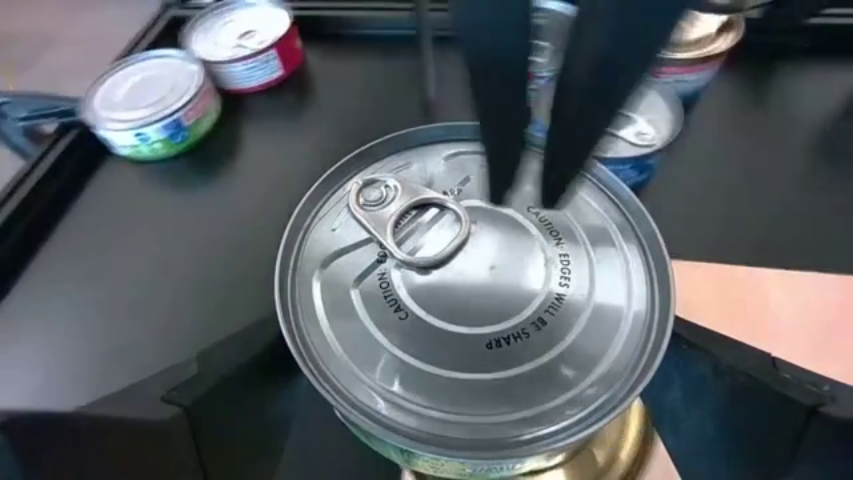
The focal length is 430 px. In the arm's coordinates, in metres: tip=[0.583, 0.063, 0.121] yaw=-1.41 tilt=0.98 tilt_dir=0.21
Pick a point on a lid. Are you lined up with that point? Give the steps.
Lid: at (475, 312)
Where the gripper would land if it went straight down: (470, 319)
Gap right in the picture ~ 0.000 m
Gap up in the picture ~ -0.011 m
Picture right, in the arm's axes = (cos(yaw), sin(yaw)) = (cos(-1.41), sin(-1.41)) = (0.160, -0.987)
Picture up, in the arm's axes = (-sin(yaw), cos(yaw)) = (0.987, 0.160)
Move = gap right * picture right + gap up * picture up = 0.000 * (0.160, -0.987) + (-0.011) * (0.987, 0.160) = (-0.011, -0.002) m
New position = tip + move = (0.583, 0.063) + (-0.011, -0.002) = (0.572, 0.061) m
Distance to move = sqrt((-0.011)**2 + (-0.002)**2) = 0.011 m
Lined up (within 0.02 m)? 0.011 < 0.02, so yes
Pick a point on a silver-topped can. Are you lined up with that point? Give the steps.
Silver-topped can: at (241, 35)
Where the gripper would land if it went straight down: (470, 319)
Gap right in the picture ~ -0.163 m
Gap up in the picture ~ 0.278 m
Picture right, in the arm's axes = (cos(yaw), sin(yaw)) = (cos(-1.41), sin(-1.41)) = (0.160, -0.987)
Picture up, in the arm's axes = (-sin(yaw), cos(yaw)) = (0.987, 0.160)
Move = gap right * picture right + gap up * picture up = -0.163 * (0.160, -0.987) + 0.278 * (0.987, 0.160) = (0.248, 0.205) m
New position = tip + move = (0.583, 0.063) + (0.248, 0.205) = (0.831, 0.268) m
Distance to move = sqrt(0.248**2 + 0.205**2) = 0.322 m
Lined up (within 0.02 m)? 0.322 >= 0.02, so no
